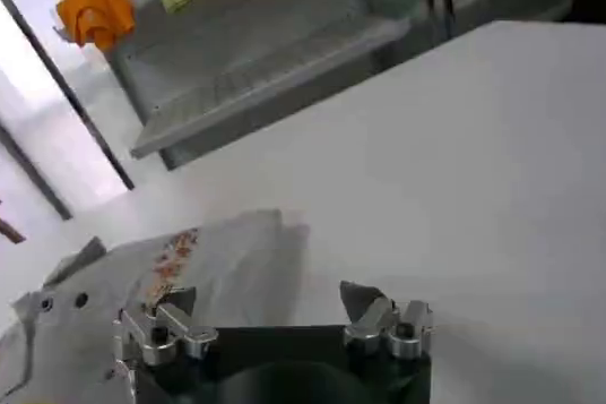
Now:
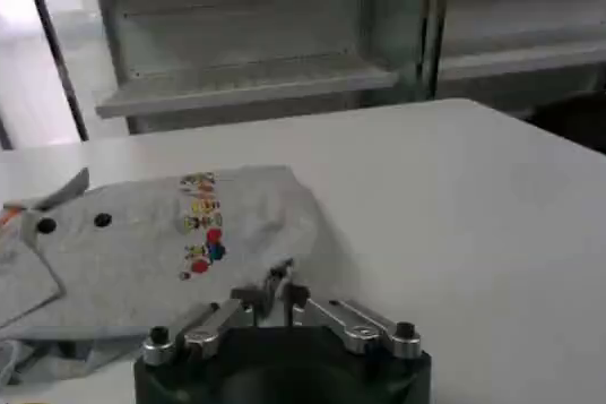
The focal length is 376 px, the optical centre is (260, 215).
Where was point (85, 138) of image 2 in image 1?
[129, 183]
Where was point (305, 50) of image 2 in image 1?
[307, 28]
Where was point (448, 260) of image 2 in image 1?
[541, 205]
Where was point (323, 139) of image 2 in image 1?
[360, 115]
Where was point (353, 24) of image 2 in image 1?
out of view
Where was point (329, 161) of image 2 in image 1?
[374, 135]
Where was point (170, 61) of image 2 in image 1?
[182, 84]
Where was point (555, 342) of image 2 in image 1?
out of view
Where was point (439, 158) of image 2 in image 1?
[490, 97]
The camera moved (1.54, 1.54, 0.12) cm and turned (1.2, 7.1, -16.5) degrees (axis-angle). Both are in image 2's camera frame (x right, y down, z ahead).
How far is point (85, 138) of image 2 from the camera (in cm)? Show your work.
Same point in image 1: (129, 183)
Lens distortion: small
Corrected for the turn = (129, 183) rotated by (-1.2, -7.1, 16.5) degrees = (90, 145)
Disparity in y = 145 - 138 = 7 px, too small to triangulate
Depth ≈ 104.7 cm
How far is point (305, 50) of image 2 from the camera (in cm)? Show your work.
Same point in image 1: (307, 28)
Lens distortion: small
Corrected for the turn = (307, 28) rotated by (-1.2, -7.1, 16.5) degrees = (309, 54)
Disparity in x = 309 - 305 = 4 px, too small to triangulate
Depth ≈ 141.7 cm
